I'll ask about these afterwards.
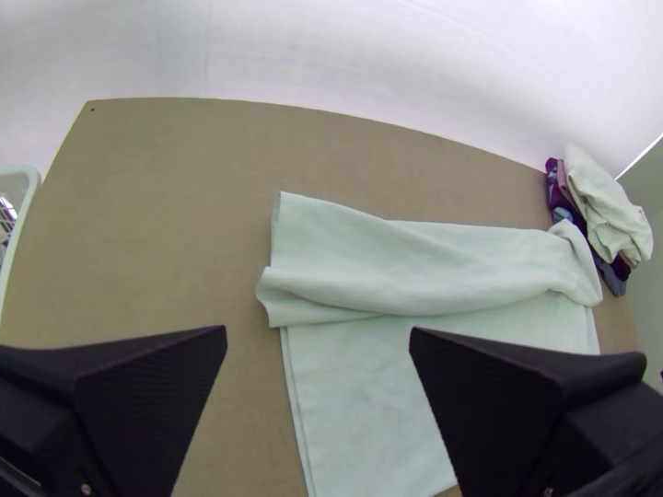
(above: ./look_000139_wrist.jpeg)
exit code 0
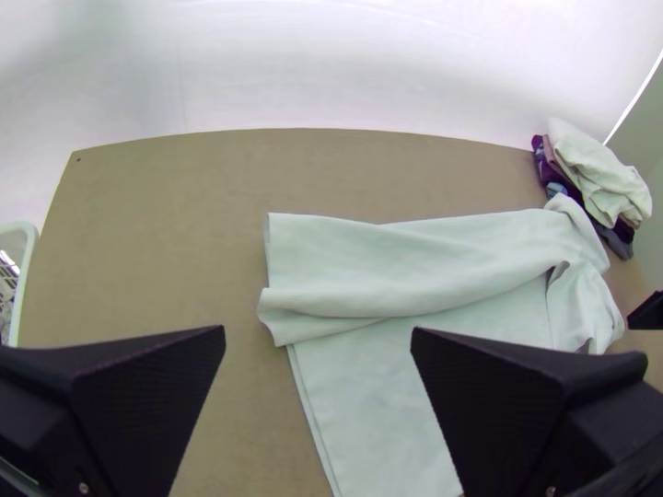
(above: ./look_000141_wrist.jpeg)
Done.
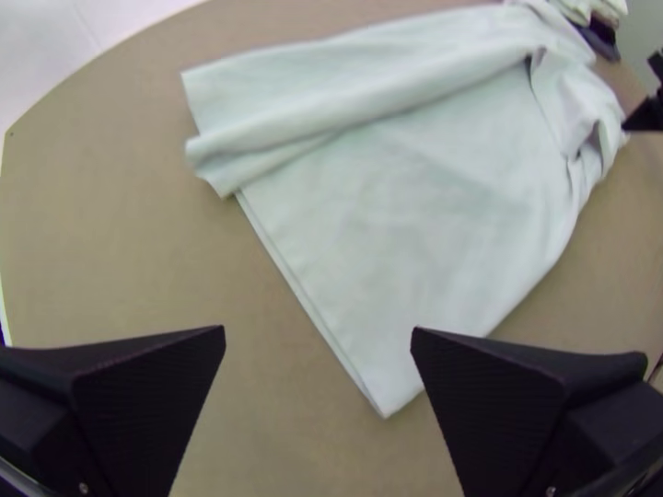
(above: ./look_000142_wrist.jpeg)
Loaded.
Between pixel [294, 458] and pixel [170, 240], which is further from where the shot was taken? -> pixel [170, 240]
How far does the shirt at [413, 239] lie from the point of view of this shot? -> 25.4 cm
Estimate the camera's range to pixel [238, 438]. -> 21.0 cm
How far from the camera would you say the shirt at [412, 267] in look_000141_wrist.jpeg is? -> 35.6 cm
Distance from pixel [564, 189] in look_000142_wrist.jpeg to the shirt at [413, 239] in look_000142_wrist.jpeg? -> 19.5 cm
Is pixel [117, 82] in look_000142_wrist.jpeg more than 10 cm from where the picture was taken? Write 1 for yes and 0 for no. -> 1
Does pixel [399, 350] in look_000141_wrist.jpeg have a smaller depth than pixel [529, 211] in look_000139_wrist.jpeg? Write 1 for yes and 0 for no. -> 1
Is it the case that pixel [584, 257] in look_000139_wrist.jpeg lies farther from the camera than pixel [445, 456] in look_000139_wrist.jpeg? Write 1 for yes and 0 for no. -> 1
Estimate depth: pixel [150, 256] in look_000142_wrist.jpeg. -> 24.2 cm
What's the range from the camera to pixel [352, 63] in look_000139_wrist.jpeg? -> 44.0 cm
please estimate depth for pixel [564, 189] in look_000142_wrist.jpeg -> 27.3 cm
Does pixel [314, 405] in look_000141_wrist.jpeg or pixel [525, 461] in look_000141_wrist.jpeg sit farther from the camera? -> pixel [314, 405] in look_000141_wrist.jpeg
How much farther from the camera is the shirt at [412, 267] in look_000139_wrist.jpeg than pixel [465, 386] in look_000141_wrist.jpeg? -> 28.4 cm
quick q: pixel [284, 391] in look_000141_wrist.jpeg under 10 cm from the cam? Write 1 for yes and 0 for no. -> 0
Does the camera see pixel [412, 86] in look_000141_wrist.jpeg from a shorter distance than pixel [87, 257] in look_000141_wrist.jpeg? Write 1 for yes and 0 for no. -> 0
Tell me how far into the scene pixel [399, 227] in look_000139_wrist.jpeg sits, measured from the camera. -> 36.5 cm
